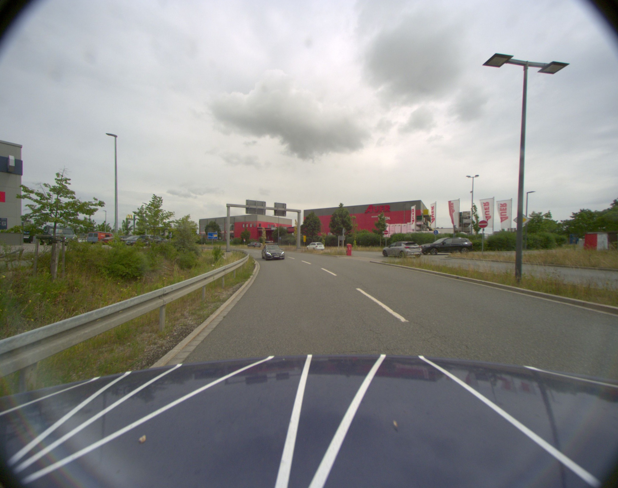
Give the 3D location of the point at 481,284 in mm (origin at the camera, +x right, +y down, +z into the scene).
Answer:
(5721, 1279, 7231)

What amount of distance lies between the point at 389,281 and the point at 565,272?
854 cm

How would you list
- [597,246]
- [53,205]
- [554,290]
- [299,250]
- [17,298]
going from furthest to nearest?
1. [299,250]
2. [597,246]
3. [53,205]
4. [17,298]
5. [554,290]

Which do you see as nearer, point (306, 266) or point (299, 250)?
point (306, 266)

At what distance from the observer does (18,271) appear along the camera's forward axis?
8.68m

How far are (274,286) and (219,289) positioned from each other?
203 centimetres

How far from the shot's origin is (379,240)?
4171 centimetres

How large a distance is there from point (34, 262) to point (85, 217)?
283 cm

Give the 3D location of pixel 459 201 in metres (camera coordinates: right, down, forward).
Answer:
(20.60, -6.22, 29.91)

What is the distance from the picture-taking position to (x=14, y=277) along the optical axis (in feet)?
25.3

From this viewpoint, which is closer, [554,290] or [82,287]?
[554,290]

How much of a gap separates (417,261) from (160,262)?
61.6 ft

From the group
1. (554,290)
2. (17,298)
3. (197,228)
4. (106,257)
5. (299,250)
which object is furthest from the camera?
(299,250)

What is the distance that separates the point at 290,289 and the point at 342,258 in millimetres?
13152

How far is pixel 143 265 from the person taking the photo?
13338 mm

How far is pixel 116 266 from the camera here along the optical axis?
1180 cm

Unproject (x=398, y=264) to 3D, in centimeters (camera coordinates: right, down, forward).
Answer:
(514, 106, 1265)

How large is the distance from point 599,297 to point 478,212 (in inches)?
1065

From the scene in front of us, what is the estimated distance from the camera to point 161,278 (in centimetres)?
1456

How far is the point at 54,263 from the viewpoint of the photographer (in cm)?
877

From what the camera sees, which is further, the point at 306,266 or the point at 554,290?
the point at 306,266

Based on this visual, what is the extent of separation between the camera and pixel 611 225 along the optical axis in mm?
37911

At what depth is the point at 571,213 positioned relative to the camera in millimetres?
60942
